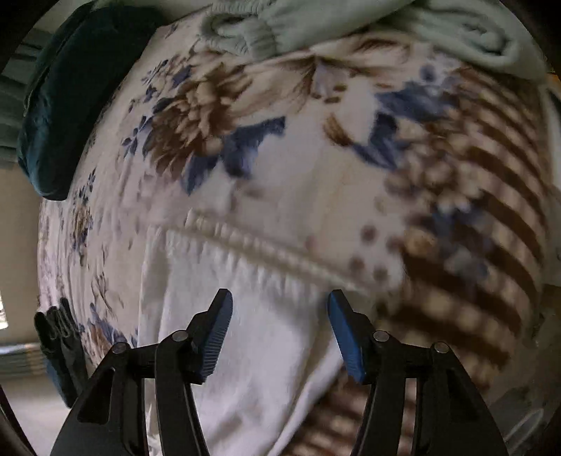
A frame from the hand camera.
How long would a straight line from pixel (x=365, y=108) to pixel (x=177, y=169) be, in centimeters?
17.3 cm.
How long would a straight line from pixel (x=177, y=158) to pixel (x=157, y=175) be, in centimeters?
3.2 cm.
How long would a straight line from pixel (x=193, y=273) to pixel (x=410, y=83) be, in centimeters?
22.9 cm.
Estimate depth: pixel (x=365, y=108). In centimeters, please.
13.0 cm.
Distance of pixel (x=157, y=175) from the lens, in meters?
0.194 m.
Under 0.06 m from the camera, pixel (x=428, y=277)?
No.
